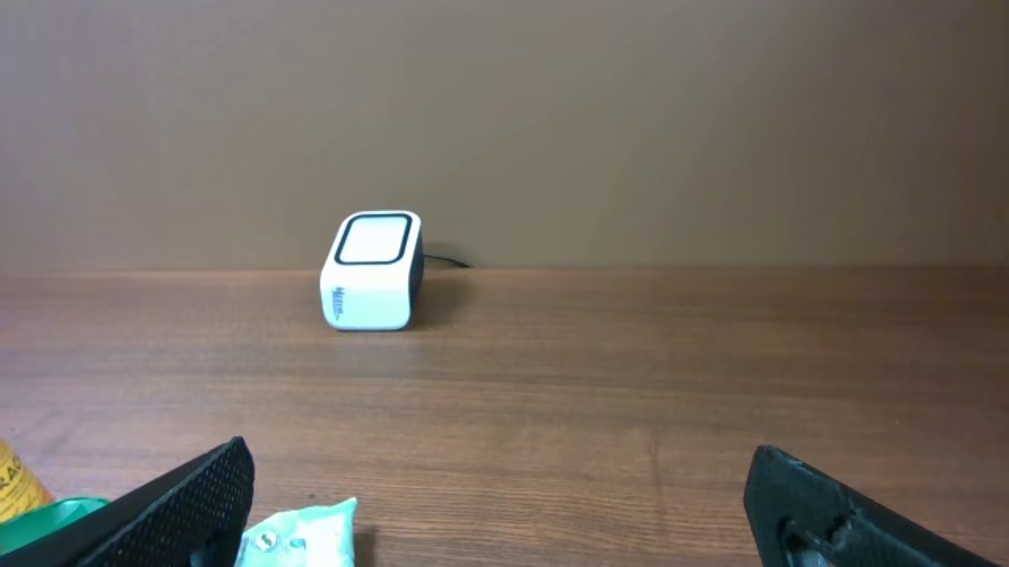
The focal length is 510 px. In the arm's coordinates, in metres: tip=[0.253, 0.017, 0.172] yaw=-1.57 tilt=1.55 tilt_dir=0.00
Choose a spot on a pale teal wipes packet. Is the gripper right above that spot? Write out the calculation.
Pale teal wipes packet: at (303, 537)
Going straight down, the gripper lands: below the picture
Error right in the picture ≈ -0.110 m
Error up in the picture ≈ 0.113 m
Picture right, in the arm's axes = (cos(yaw), sin(yaw)) = (cos(-1.57), sin(-1.57)) = (0.001, -1.000)
Picture up, in the arm's axes = (-sin(yaw), cos(yaw)) = (1.000, 0.001)
Move = error right · picture right + error up · picture up = -0.110 · (0.001, -1.000) + 0.113 · (1.000, 0.001) = (0.113, 0.110) m
Goal = tip + move = (0.253, 0.017) + (0.113, 0.110) = (0.366, 0.127) m
Distance to move = √(0.113² + 0.110²) = 0.158 m
Lined up (within 0.02 m)? 0.158 ≥ 0.02, so no
